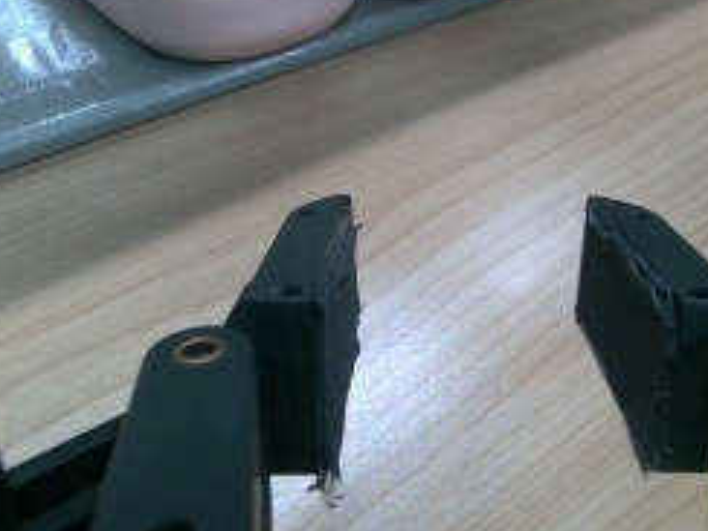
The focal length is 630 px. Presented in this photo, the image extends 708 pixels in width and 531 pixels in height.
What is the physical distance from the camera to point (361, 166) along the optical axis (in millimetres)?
217

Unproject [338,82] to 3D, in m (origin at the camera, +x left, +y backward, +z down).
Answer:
(0.005, -0.239, -0.069)

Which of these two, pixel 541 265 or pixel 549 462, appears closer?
pixel 549 462

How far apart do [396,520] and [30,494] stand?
0.339 ft

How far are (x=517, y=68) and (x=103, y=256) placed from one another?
0.577 feet

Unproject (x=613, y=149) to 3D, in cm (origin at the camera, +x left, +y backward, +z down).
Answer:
(-10.2, -23.7, -4.6)

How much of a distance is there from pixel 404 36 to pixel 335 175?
0.275 ft

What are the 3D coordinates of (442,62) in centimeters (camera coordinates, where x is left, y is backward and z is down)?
(-3.6, -25.3, -8.3)

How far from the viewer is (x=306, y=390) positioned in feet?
0.271

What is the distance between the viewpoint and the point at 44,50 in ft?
0.741

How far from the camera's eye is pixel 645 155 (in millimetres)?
238

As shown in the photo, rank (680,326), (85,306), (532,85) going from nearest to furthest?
(680,326) → (85,306) → (532,85)

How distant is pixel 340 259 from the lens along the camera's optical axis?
0.098m

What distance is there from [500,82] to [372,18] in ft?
0.188

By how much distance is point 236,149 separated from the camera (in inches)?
8.48

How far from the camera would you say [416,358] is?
17.9cm

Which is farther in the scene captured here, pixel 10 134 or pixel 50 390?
pixel 10 134

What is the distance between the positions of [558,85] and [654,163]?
0.170ft

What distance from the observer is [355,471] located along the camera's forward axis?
0.161m

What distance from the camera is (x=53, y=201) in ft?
0.645

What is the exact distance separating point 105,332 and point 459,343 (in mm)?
97

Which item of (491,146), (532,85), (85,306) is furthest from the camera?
(532,85)

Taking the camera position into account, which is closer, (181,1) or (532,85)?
(181,1)
